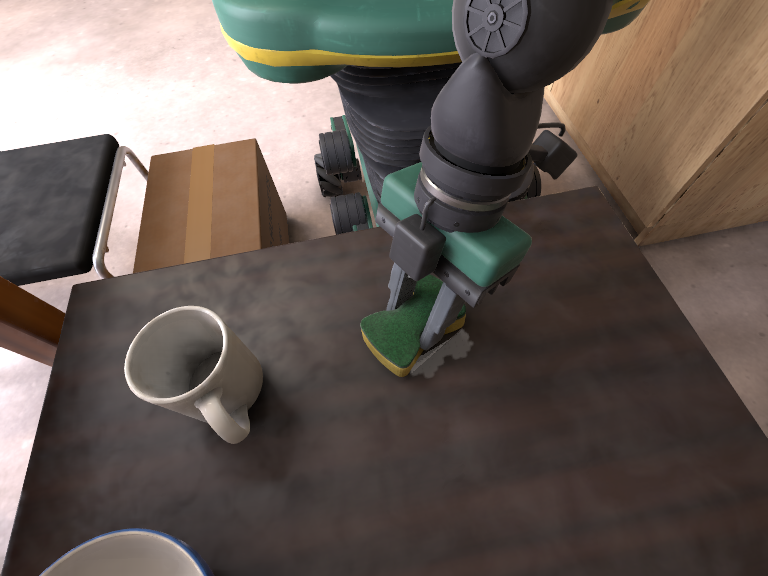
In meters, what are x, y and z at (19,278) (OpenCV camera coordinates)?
(-0.581, -0.015, 0.602)

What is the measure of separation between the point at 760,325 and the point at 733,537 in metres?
0.805

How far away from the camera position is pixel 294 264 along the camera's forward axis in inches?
17.55

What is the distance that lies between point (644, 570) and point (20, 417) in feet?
3.701

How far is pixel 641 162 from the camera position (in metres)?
0.875

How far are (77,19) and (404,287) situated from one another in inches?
90.82

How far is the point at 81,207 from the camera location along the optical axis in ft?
2.163

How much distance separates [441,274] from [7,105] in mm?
1949

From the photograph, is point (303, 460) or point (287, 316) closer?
point (303, 460)

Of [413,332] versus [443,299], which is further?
[413,332]

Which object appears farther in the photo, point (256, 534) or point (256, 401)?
point (256, 401)

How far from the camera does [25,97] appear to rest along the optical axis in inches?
56.18

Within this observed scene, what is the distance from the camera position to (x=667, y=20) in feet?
2.437

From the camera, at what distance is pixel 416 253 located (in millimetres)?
258

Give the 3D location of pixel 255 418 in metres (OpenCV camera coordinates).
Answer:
(-0.122, 0.124, 0.359)

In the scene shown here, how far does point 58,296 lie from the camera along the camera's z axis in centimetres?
97.5

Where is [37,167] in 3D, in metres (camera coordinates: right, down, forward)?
(-0.657, -0.229, 0.717)

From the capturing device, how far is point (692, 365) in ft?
1.200

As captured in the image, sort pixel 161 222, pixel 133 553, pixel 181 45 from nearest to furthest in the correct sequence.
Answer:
pixel 133 553
pixel 161 222
pixel 181 45

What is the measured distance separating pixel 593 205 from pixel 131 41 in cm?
197.9

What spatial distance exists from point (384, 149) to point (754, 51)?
2.053 feet

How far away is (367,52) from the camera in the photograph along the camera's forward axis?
15.90 inches

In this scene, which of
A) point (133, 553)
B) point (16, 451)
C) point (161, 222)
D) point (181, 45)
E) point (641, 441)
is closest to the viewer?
point (133, 553)
